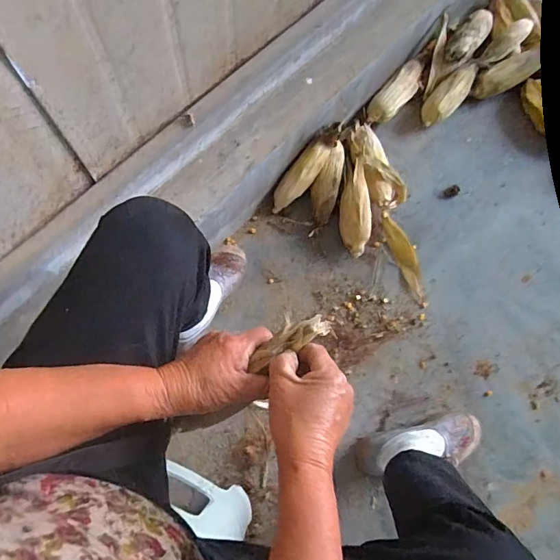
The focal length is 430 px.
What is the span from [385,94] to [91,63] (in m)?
0.619

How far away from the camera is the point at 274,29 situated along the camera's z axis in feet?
2.145

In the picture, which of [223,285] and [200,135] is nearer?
[200,135]

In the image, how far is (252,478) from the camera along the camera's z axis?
0.764 meters

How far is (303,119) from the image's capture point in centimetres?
74.5

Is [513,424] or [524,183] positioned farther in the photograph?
[524,183]

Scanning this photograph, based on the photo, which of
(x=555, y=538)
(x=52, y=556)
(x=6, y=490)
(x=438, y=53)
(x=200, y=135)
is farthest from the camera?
(x=438, y=53)

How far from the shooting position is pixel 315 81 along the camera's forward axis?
0.742 meters

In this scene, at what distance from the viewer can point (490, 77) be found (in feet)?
2.946

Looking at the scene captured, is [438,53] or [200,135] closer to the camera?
[200,135]

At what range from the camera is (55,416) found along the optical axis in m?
0.325

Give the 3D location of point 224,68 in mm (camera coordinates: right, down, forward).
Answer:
(-83, -317, 643)

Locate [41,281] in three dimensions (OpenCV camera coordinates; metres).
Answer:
(-0.336, 0.001, 0.604)

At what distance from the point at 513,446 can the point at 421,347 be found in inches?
9.54

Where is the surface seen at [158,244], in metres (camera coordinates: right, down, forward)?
(-0.114, -0.033, 0.401)

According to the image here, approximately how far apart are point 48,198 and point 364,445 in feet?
2.085

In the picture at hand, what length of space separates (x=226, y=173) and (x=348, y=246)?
28.5cm

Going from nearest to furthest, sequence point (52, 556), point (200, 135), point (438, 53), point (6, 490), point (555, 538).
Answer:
point (52, 556) → point (6, 490) → point (200, 135) → point (555, 538) → point (438, 53)

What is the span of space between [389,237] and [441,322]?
199mm

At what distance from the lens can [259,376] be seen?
0.395 metres

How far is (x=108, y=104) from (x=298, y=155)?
39.0 centimetres

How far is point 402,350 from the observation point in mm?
838

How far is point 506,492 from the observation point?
0.794 meters
